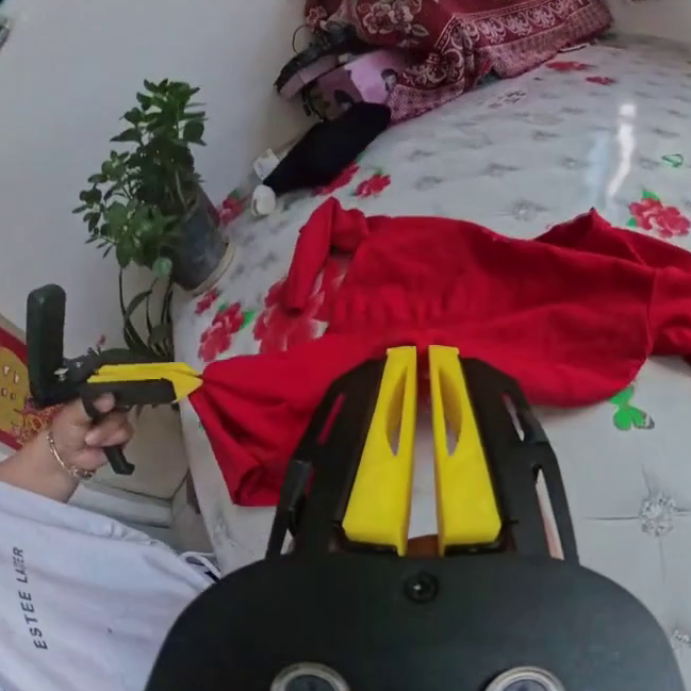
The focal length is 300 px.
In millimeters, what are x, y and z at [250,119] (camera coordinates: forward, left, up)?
(908, 386, 817)

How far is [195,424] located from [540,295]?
1.769 ft

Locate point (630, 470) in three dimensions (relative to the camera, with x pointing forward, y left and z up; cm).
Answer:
(14.7, -21.7, -9.9)

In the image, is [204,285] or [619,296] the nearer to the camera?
[619,296]

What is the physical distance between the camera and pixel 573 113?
37.6 centimetres

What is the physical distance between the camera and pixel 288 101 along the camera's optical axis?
897 mm

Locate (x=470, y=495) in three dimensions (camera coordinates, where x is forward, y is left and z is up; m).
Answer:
(0.059, -0.028, -0.035)

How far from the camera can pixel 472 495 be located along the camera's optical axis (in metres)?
0.059

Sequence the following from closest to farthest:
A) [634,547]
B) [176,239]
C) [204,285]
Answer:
[634,547]
[176,239]
[204,285]

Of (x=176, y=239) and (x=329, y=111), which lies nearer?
(x=176, y=239)

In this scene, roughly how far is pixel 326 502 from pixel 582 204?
434 mm

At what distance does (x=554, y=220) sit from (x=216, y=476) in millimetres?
570

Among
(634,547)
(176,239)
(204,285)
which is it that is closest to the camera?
(634,547)

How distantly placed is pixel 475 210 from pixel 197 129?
602 mm

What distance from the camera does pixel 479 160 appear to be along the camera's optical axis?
0.429 metres

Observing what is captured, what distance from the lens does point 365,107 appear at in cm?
67.2

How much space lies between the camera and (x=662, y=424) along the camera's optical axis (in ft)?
0.471

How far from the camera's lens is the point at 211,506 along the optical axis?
0.369 m

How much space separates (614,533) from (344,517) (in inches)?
9.21

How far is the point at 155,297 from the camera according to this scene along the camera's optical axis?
1021mm

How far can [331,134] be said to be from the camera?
0.657m

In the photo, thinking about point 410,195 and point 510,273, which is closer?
point 510,273

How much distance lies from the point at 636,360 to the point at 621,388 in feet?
0.098
